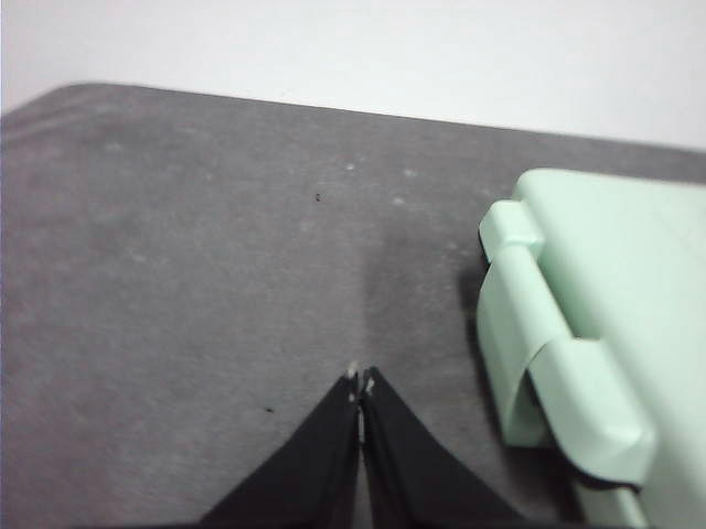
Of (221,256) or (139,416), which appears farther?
(221,256)

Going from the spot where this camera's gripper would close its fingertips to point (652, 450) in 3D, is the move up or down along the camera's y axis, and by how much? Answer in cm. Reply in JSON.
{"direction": "down", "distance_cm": 3.1}

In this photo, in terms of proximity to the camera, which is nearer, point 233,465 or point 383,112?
point 233,465

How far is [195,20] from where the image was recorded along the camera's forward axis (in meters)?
0.62

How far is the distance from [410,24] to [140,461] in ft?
1.90

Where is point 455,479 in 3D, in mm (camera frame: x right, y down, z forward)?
(14, 32, 74)

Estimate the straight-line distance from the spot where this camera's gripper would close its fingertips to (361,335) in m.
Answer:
0.18

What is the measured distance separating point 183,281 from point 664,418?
27.2cm

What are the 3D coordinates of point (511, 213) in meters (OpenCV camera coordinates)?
(0.088, -0.030, 0.294)

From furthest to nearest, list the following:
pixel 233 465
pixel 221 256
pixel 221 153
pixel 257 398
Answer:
pixel 221 153
pixel 221 256
pixel 257 398
pixel 233 465

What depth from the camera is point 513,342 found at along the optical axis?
0.753 ft

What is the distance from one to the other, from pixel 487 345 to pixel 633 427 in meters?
0.11

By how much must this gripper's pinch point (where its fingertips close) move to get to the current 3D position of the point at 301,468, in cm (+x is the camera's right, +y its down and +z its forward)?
(-1.0, 0.2, -4.5)

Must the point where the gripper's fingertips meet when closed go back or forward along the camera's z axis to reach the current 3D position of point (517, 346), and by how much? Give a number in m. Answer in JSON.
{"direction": "forward", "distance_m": 0.101}

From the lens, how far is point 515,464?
0.794 ft

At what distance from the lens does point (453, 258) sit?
39.3 centimetres

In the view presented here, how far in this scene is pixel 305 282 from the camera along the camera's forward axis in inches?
13.48

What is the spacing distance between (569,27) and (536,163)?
18.6cm

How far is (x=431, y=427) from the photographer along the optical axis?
0.25m

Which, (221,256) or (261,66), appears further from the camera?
(261,66)

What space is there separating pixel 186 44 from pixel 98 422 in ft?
1.77

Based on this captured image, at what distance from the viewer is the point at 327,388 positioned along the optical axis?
0.27 m

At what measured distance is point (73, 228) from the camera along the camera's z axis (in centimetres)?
36.2

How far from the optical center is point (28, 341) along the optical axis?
26.8 centimetres

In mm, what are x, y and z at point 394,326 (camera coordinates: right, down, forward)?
(21, 39, 315)

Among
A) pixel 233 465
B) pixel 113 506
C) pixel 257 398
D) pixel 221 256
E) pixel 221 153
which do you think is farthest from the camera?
pixel 221 153

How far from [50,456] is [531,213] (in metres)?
0.27
